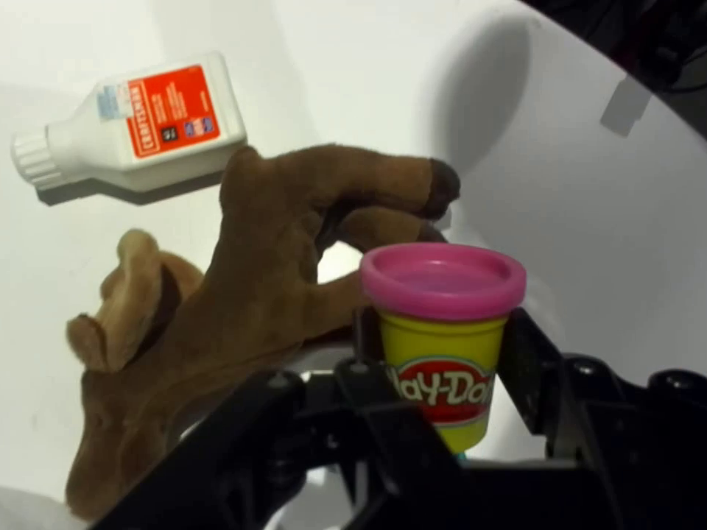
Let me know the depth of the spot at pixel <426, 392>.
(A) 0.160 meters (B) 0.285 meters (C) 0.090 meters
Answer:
(A)
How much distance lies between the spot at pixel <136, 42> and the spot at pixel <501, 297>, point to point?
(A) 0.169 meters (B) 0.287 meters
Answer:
(B)
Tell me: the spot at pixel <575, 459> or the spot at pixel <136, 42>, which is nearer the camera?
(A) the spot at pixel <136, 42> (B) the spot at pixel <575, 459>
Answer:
(B)
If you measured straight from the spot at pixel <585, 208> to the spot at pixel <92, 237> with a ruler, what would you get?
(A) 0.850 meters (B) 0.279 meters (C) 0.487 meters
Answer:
(B)
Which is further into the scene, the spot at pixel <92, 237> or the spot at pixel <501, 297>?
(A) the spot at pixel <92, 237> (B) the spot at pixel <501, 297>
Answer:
(A)
